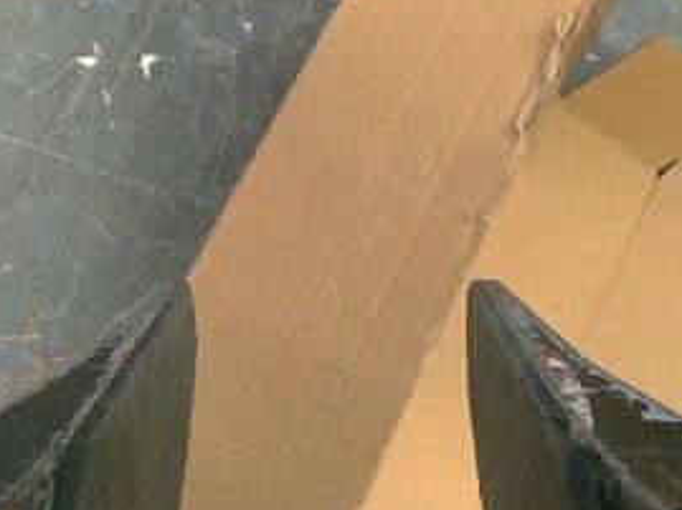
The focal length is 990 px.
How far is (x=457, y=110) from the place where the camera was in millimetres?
210

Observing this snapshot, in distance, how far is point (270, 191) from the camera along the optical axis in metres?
0.218

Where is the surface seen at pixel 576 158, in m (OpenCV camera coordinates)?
(0.100, -0.041, 0.421)

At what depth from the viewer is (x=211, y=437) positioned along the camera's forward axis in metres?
0.199

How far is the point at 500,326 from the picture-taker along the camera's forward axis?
4.83 inches

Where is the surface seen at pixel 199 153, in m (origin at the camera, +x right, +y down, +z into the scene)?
(-0.059, -0.043, 0.411)

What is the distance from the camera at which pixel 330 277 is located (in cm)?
20.5

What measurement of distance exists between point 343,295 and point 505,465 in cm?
9.3

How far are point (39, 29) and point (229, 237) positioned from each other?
238 mm

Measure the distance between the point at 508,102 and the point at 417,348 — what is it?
0.055 metres

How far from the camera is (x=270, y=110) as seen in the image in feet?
1.373

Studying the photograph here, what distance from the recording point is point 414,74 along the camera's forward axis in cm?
21.6

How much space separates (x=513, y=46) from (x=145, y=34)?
0.243 metres

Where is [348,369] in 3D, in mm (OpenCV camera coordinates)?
(1, 22, 198)

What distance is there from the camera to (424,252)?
201 millimetres

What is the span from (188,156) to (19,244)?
0.077 metres

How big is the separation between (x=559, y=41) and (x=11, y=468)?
0.159 meters

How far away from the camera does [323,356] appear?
0.657 feet
